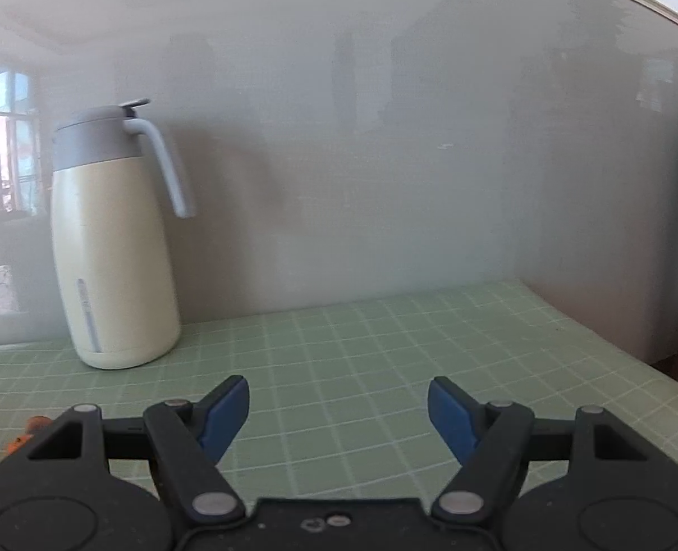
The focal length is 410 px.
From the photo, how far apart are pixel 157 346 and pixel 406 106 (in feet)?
1.353

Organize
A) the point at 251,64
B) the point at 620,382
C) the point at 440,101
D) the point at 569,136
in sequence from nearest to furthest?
the point at 620,382 → the point at 251,64 → the point at 440,101 → the point at 569,136

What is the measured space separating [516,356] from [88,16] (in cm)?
63.8

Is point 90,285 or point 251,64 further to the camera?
point 251,64

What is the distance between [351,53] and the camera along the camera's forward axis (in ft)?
1.553

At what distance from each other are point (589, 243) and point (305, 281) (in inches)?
18.93

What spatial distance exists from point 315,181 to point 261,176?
6.6cm

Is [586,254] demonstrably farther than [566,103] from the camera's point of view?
Yes

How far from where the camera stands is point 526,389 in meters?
0.316

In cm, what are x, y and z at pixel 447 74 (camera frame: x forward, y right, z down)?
(50.3, 14.5, -27.0)

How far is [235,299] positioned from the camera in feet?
1.701

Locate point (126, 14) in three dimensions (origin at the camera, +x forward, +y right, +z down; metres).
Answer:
(0.399, -0.266, -0.327)

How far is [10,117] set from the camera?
39.5 centimetres

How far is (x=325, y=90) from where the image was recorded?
0.479m

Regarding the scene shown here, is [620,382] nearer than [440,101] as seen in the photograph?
Yes

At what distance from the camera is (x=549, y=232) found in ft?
1.953

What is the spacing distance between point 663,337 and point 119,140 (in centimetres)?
106.5

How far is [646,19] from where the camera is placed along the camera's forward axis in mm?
545

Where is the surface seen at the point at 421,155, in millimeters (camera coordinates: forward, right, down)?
(525, 108, -157)

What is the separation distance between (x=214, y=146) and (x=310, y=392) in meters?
0.310

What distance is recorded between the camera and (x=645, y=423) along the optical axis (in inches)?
9.51

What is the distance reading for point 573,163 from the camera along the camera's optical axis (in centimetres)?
57.7

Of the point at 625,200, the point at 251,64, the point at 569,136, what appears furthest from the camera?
the point at 625,200
